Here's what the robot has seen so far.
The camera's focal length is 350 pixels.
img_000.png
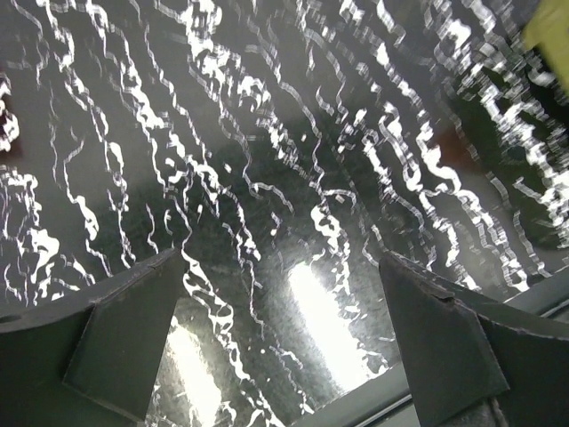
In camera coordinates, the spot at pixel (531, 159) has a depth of 0.460 m.
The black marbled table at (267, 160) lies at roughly 0.425 m from the camera.
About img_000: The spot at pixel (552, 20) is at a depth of 0.448 m.
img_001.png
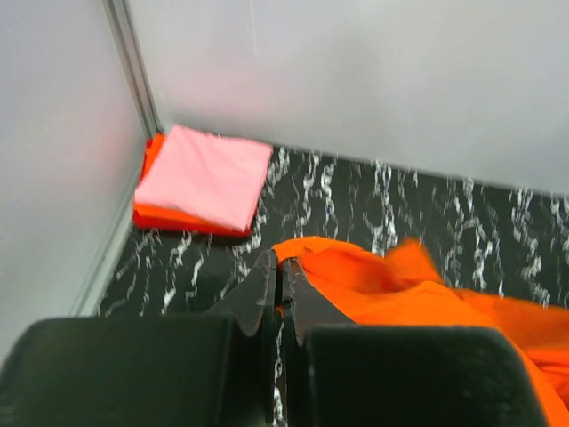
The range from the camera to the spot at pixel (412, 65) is 0.609 m.
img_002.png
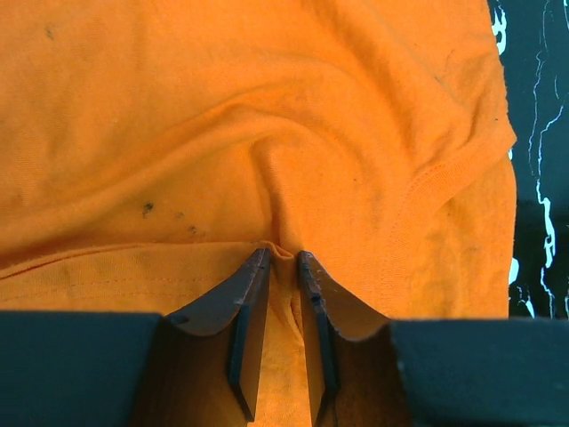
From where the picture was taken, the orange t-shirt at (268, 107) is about 0.150 m away.
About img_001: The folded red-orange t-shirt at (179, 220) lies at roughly 0.648 m from the camera.
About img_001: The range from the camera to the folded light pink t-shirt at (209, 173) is 0.684 m.
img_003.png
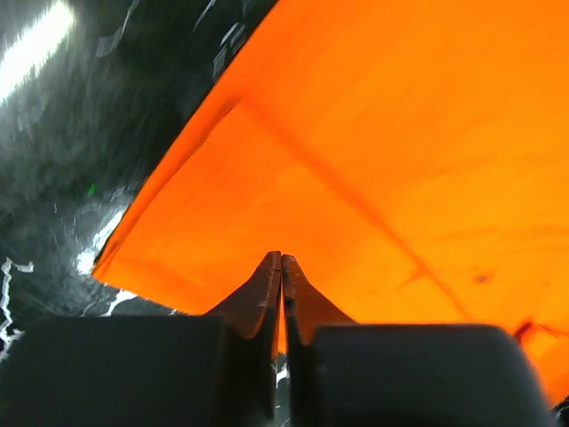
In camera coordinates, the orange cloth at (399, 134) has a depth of 0.203 m.
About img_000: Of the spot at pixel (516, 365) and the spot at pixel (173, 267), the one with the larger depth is the spot at pixel (173, 267).
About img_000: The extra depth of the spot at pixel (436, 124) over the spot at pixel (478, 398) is 0.382 m.
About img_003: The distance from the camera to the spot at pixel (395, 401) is 0.030 m.
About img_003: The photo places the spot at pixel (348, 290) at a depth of 0.241 m.
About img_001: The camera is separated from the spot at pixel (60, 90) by 0.484 m.
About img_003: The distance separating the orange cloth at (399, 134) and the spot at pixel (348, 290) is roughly 0.109 m.
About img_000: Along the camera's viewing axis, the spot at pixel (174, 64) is 0.442 m out.
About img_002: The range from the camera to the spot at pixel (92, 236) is 0.126 m.
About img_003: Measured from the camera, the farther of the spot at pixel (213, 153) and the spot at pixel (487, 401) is the spot at pixel (213, 153).
